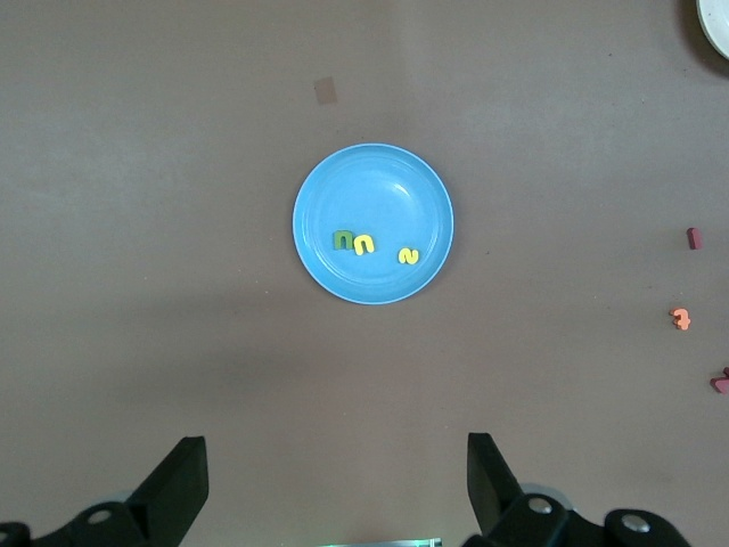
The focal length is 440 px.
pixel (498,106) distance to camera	0.54 m
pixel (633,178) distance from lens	0.55 m
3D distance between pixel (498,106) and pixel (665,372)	0.42 m
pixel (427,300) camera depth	0.59 m
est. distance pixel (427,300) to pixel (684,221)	0.34 m
